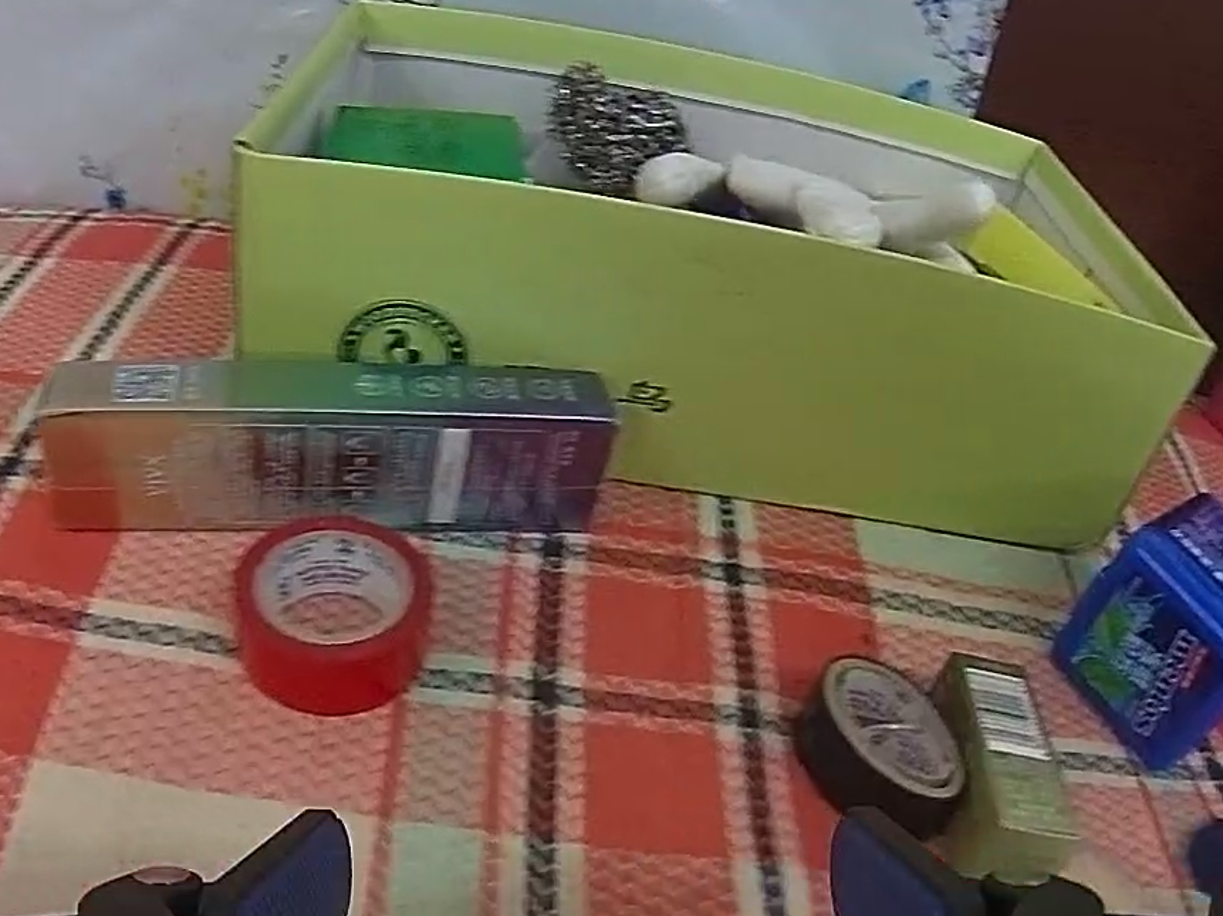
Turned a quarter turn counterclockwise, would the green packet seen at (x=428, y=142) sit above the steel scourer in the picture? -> No.
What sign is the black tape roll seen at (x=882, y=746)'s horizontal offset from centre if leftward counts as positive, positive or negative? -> Negative.
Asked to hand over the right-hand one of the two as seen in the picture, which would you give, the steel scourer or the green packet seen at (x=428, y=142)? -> The steel scourer.
